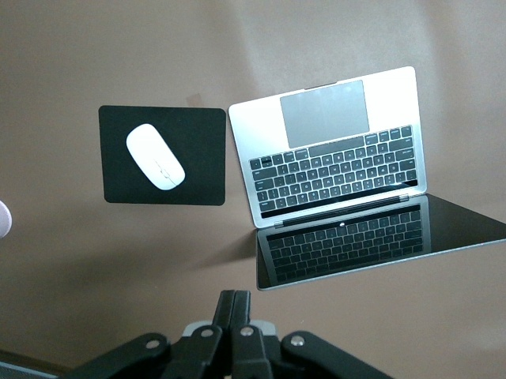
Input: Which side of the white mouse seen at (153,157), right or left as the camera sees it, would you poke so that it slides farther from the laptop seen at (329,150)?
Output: right
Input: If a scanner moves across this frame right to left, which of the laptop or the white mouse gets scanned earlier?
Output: the laptop
